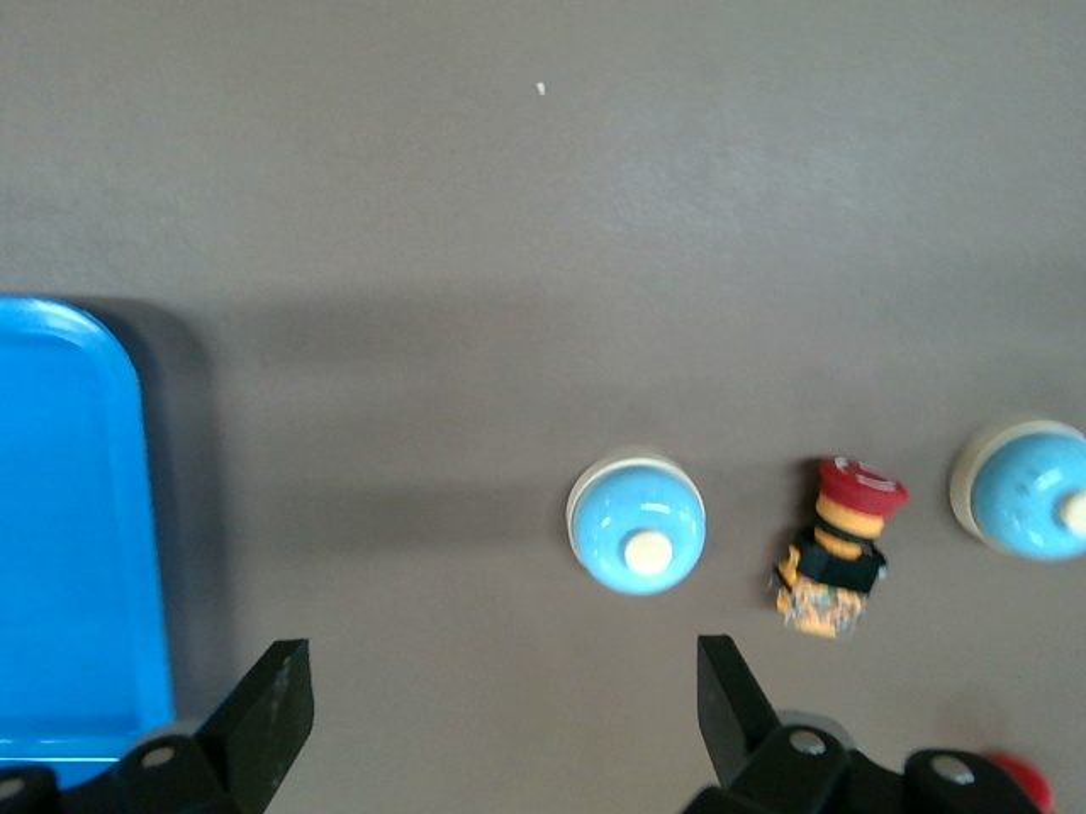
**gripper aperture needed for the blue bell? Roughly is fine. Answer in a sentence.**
It measures about 6 cm.

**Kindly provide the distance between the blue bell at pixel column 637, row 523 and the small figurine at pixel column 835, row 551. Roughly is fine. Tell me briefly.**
Approximately 10 cm.

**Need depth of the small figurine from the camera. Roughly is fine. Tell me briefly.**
About 30 cm from the camera.

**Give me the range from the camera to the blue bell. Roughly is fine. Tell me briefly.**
28 cm or so.

